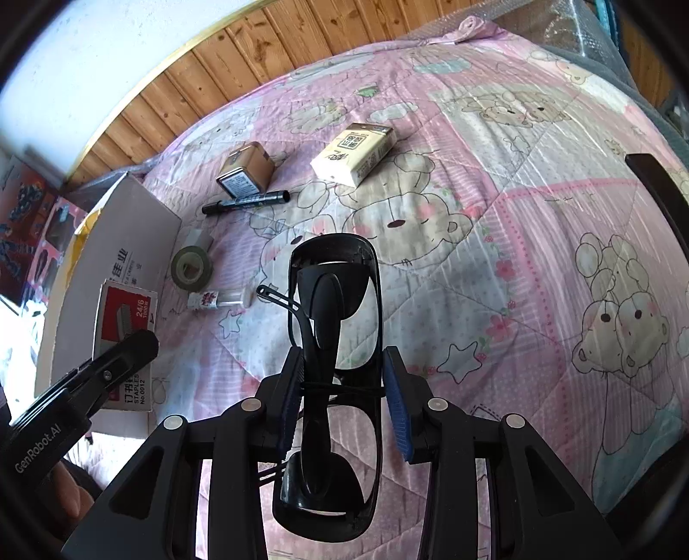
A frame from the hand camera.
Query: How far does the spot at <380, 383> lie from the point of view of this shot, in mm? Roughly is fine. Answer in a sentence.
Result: Its depth is about 118 mm.
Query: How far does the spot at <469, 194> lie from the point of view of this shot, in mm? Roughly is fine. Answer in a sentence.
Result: Its depth is about 193 mm.
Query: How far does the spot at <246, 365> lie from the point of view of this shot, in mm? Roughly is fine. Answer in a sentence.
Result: Its depth is about 194 mm.
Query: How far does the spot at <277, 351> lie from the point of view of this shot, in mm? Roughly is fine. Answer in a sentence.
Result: Its depth is about 190 mm.
